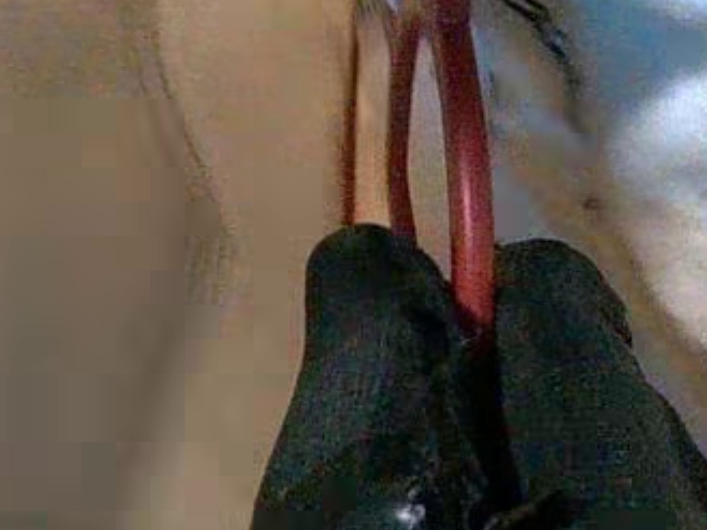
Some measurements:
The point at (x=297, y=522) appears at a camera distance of 6.2cm.
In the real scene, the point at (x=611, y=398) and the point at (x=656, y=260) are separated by 5.2cm, point to point.
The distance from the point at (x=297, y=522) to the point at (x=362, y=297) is 2.2cm.
